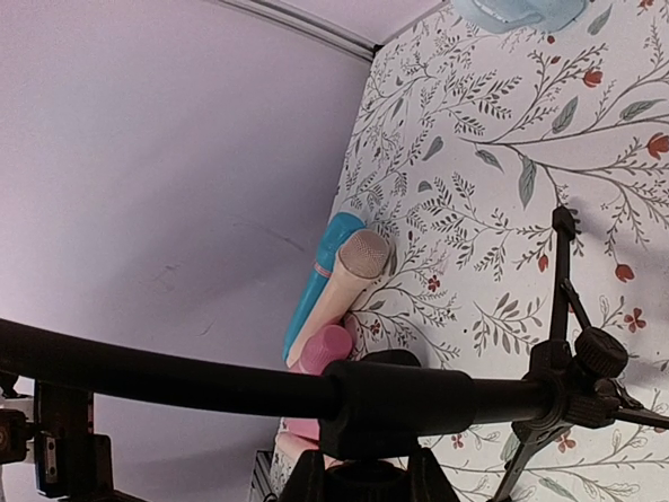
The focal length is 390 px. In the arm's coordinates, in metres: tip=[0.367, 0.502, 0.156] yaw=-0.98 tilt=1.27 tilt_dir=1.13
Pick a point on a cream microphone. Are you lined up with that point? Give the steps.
Cream microphone: at (362, 256)
Where the gripper would land if lowered straight down: (608, 435)
Gap right in the picture: about -0.171 m
Gap up in the picture: about 0.185 m
Picture right, in the arm's axes = (cos(yaw), sin(yaw)) = (cos(-0.98), sin(-0.98)) = (0.557, -0.830)
Picture up, in the arm's axes = (-sin(yaw), cos(yaw)) = (0.830, 0.557)
Move = gap right * picture right + gap up * picture up = -0.171 * (0.557, -0.830) + 0.185 * (0.830, 0.557) = (0.058, 0.245) m
New position = tip + move = (0.367, 0.502) + (0.058, 0.245) = (0.425, 0.747) m
Distance to move = sqrt(0.058^2 + 0.245^2) = 0.252 m
Lined up (within 0.02 m)? 0.252 >= 0.02, so no
